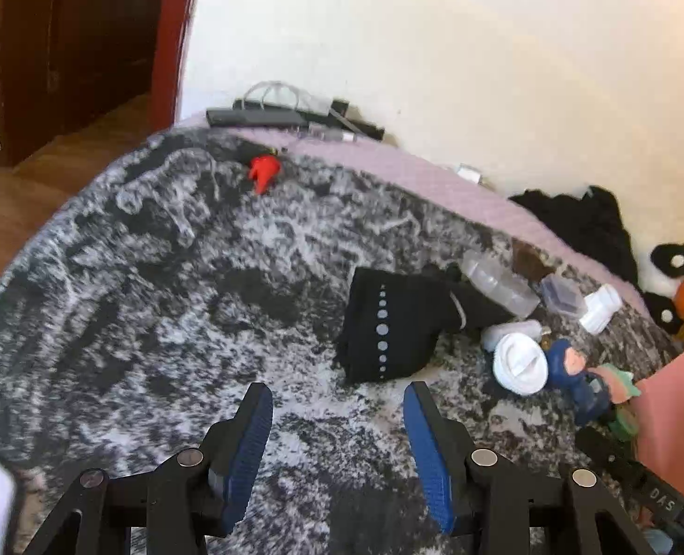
Depth to the mottled bed cover near (154, 310), please. I'd say 8.7 in.
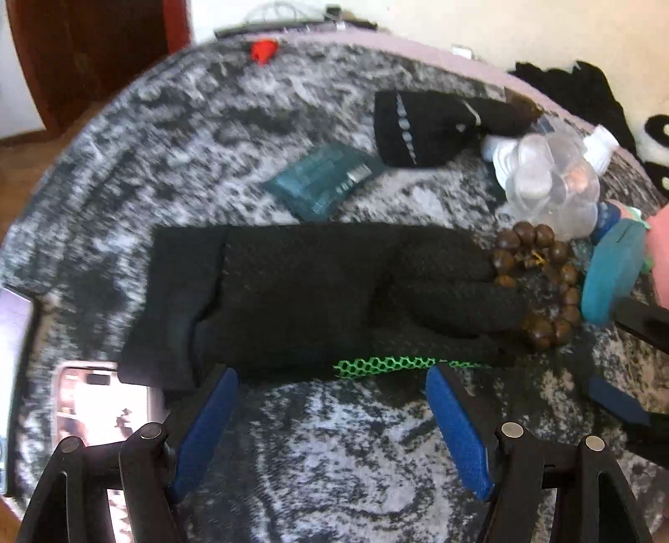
Depth to the black glove near (318, 296), please. I'd say 5.5 in.
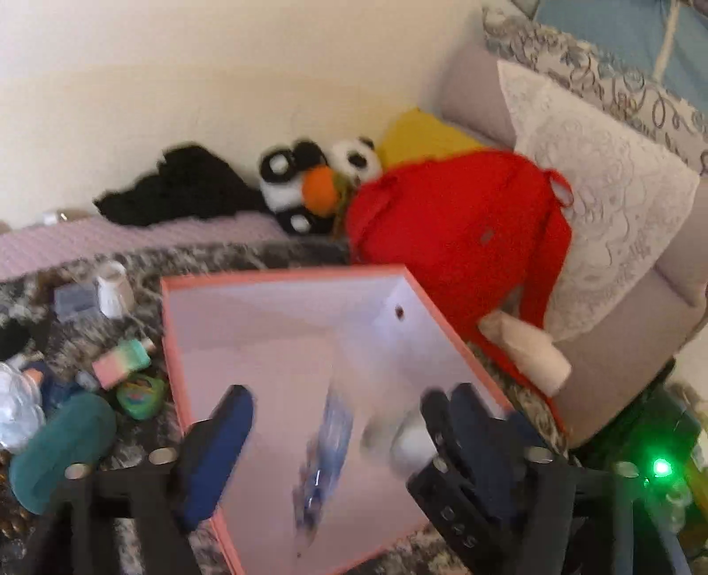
Depth to the small white cup near (114, 290), please. I'd say 13.0 in.
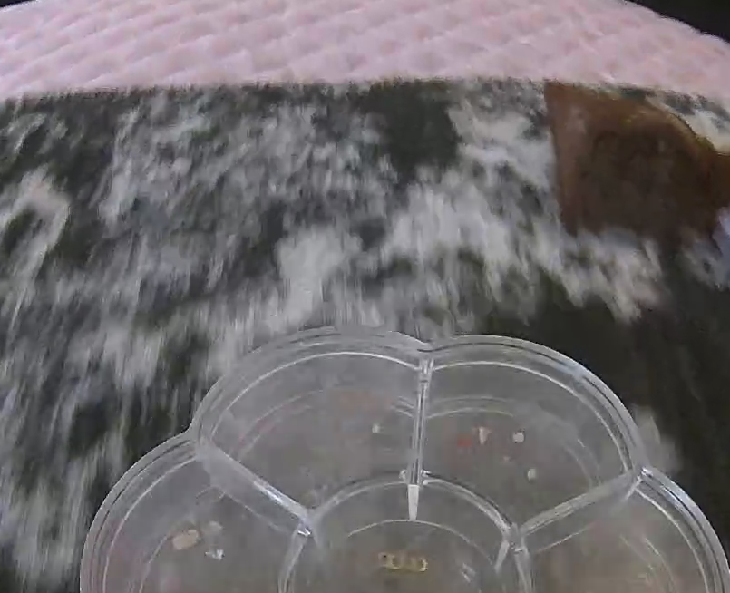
Depth to the brown scrap near (641, 172), please. I'd say 7.5 in.
